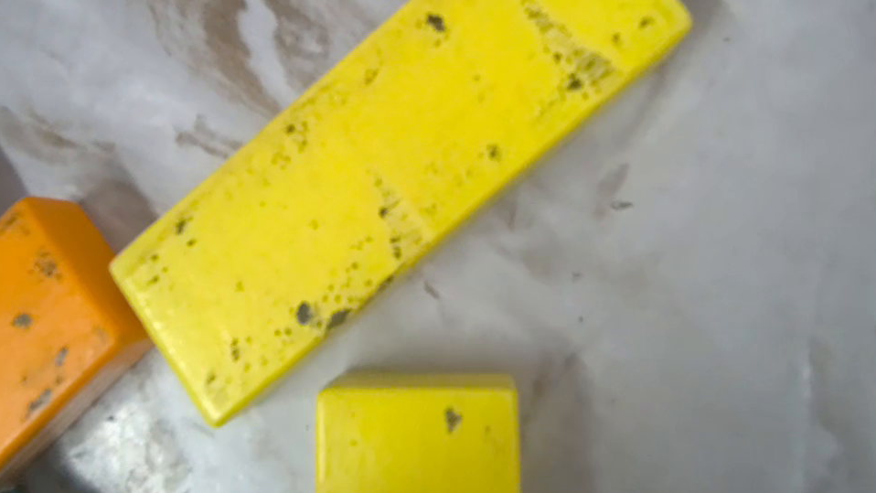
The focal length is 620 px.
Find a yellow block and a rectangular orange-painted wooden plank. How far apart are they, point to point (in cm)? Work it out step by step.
Yellow block: pixel (548, 16), depth: about 8.7 cm
Rectangular orange-painted wooden plank: pixel (17, 339), depth: about 9.5 cm
Offset across the image: about 9.2 cm
Depth offset = 9.5 - 8.7 = 0.8 cm
Distance = sqrt(offset across the image^2 + depth offset^2) = sqrt(9.2^2 + 0.8^2) = 9.2 cm
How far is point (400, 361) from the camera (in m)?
0.10
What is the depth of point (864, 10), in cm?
9.6
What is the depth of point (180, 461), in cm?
10.5
